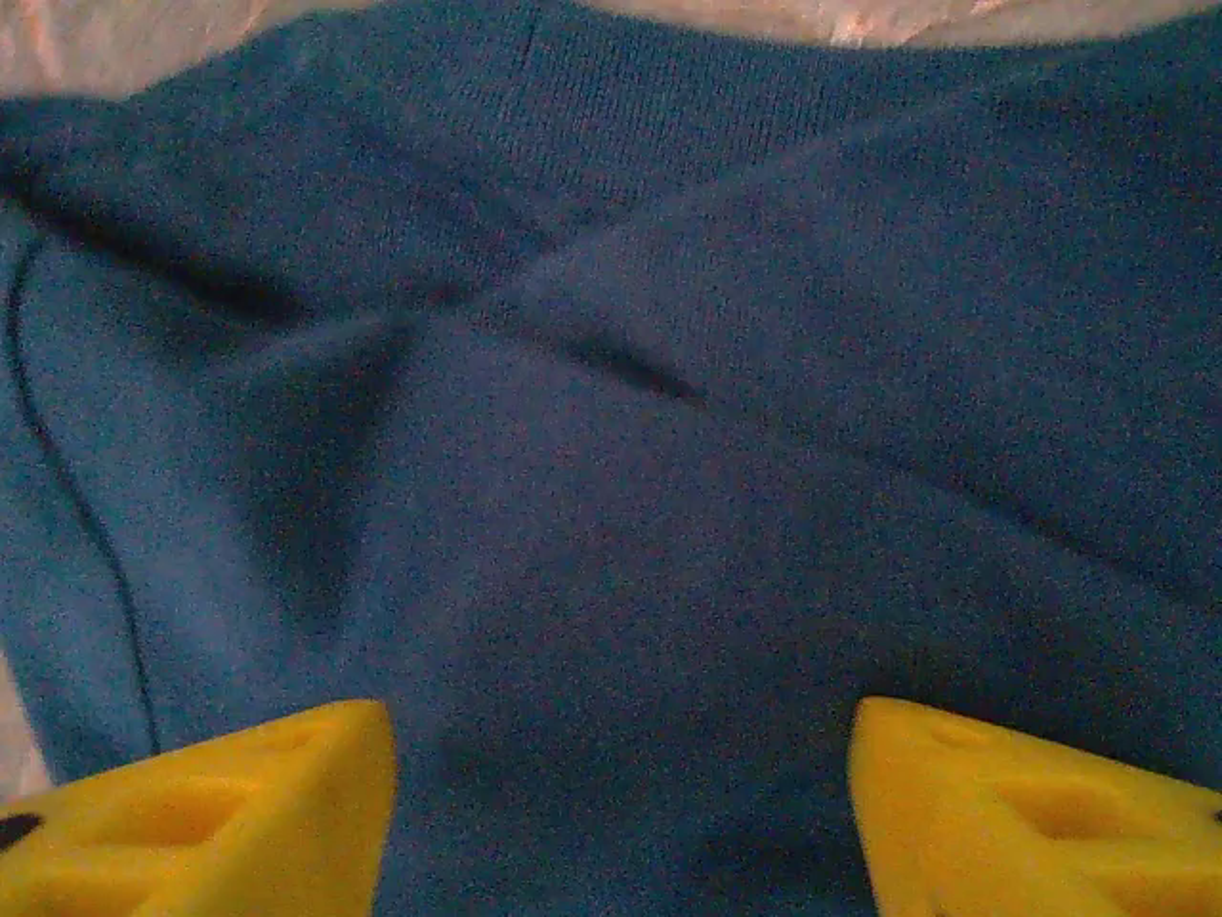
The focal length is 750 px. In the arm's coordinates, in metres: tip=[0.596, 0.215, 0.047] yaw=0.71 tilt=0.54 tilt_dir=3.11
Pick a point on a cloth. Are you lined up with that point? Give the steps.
Cloth: at (671, 478)
Going straight down, the gripper lands at: (630, 724)
Offset right in the image ≈ 0.004 m
Offset up in the image ≈ 0.032 m
Image right, in the arm's axes = (cos(yaw), sin(yaw)) = (cos(0.71), sin(0.71)) = (0.758, 0.652)
Image up, in the arm's axes = (-sin(yaw), cos(yaw)) = (-0.652, 0.758)
Move = offset right × image right + offset up × image up = 0.004 × (0.758, 0.652) + 0.032 × (-0.652, 0.758) = (-0.018, 0.027) m
Goal = tip + move = (0.596, 0.215) + (-0.018, 0.027) = (0.578, 0.242) m
Distance to move = √((-0.018)² + 0.027²) = 0.032 m
Lined up (within 0.02 m)? 0.032 ≥ 0.02, so no
